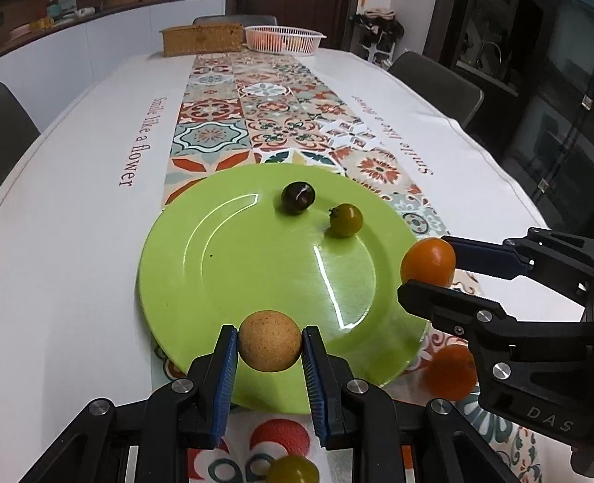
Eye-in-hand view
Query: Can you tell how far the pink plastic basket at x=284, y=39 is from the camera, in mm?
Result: 727mm
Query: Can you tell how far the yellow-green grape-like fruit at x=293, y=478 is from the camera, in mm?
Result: 105mm
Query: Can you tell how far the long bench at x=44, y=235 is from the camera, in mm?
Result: 202mm
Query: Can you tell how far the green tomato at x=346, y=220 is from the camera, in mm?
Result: 227mm
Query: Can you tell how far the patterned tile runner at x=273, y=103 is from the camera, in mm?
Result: 437mm
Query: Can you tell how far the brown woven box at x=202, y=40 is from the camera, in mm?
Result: 681mm
